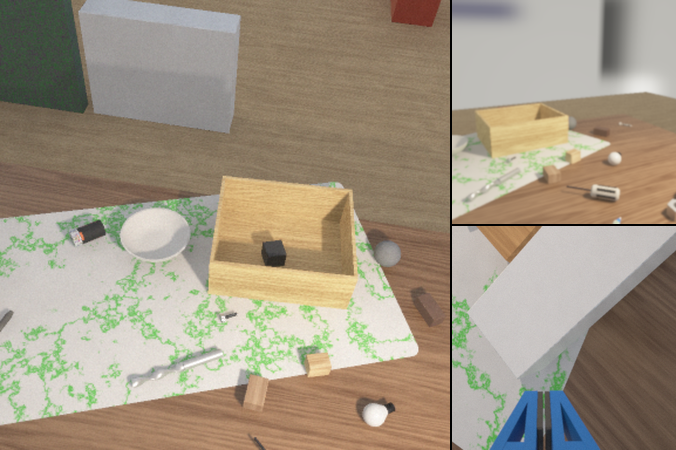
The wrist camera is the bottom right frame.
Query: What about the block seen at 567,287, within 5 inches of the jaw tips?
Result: yes
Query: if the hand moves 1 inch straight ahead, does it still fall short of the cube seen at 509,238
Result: yes
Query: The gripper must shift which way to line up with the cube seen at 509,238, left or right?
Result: left
